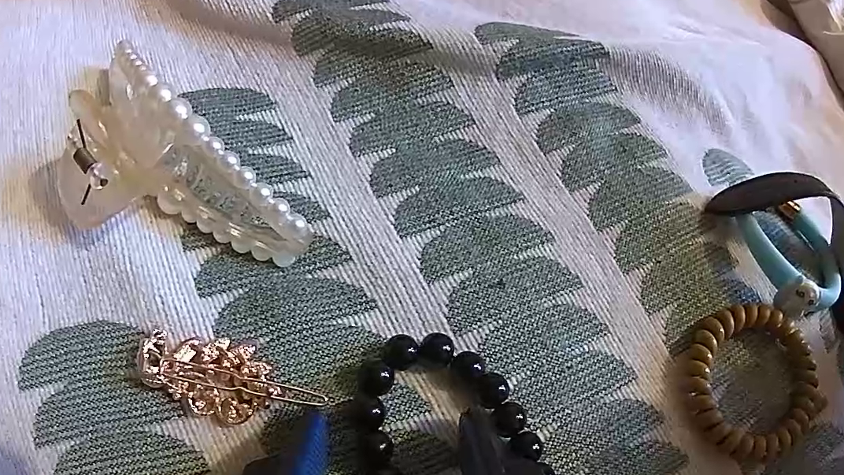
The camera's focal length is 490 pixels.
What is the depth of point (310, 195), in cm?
15.2
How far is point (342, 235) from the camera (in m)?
0.146
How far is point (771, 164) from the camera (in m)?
0.177
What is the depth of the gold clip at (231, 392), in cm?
13.3
